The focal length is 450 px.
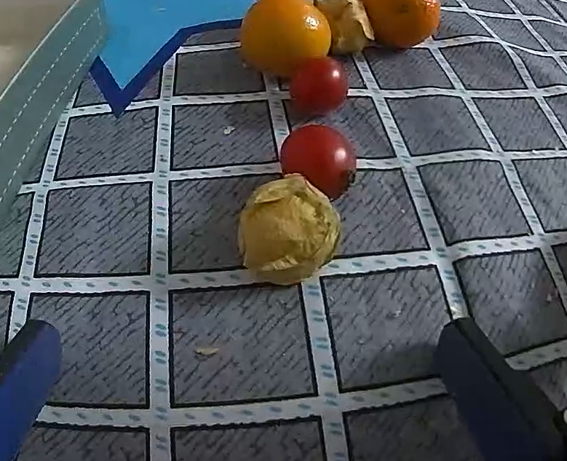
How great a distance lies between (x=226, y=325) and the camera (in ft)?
0.38

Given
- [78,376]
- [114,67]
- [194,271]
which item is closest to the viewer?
[78,376]

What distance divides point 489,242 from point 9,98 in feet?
0.53

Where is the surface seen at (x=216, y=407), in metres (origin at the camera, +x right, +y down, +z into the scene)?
(-0.016, 0.044, 0.104)

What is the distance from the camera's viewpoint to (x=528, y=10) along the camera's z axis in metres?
0.24

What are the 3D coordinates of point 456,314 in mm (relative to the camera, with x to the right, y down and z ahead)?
(50, 25, 121)

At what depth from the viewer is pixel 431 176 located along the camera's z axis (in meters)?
0.15

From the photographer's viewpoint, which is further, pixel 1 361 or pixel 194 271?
pixel 194 271

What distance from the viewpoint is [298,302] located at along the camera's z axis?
122mm

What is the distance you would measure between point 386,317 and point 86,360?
8.2 centimetres

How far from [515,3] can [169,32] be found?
0.736 feet

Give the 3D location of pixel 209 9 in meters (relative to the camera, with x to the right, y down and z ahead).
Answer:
(-0.036, -0.113, 0.207)

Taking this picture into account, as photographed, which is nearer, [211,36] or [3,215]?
[3,215]

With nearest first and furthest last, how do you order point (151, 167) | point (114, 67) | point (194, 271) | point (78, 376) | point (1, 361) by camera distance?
1. point (1, 361)
2. point (78, 376)
3. point (194, 271)
4. point (151, 167)
5. point (114, 67)

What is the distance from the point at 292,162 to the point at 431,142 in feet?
0.20

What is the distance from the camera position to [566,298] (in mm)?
125

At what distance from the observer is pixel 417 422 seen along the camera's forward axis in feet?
0.34

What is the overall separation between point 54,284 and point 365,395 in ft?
0.30

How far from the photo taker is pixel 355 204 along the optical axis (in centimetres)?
14.2

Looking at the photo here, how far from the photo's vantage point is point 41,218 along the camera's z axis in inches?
5.15

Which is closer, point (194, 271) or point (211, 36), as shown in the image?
point (194, 271)

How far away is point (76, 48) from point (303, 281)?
0.13 m

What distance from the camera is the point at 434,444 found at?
3.95 inches
